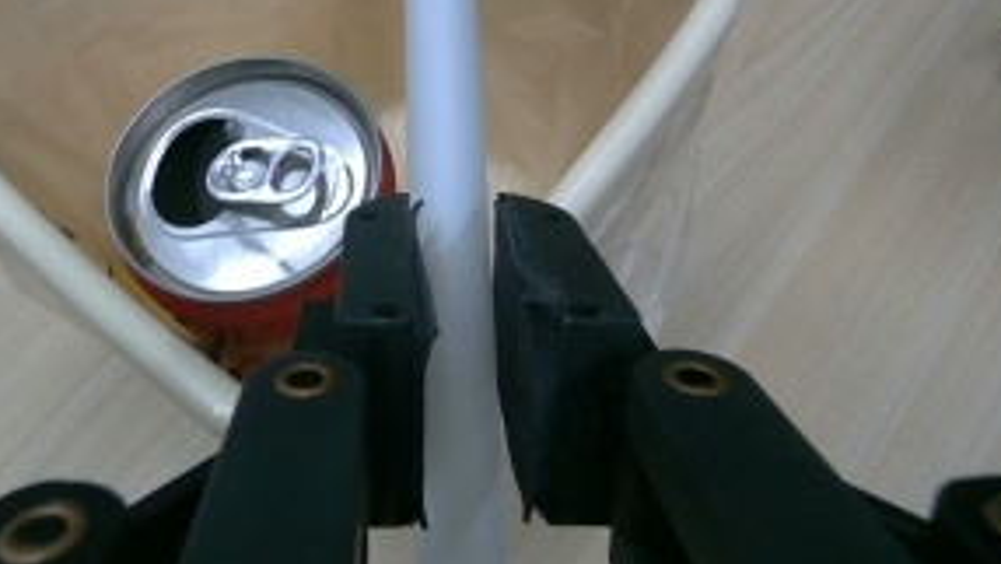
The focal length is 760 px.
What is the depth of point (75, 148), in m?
0.235
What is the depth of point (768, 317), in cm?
28.3
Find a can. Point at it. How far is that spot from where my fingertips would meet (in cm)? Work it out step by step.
Where the fingertips would meet: at (464, 254), depth ≈ 11.2 cm
Can: at (253, 152), depth ≈ 14.8 cm
Forward = object depth − fingertip depth = 14.8 − 11.2 = 3.6 cm
Right of the fingertips ≈ -3.8 cm
Down from the fingertips ≈ -1.8 cm
Distance = √(forward² + right² + down²) = √(3.6² + (-3.8)² + (-1.8)²) = 5.5 cm
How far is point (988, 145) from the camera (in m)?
0.310
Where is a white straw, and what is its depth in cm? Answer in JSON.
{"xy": [460, 544], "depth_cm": 9.1}
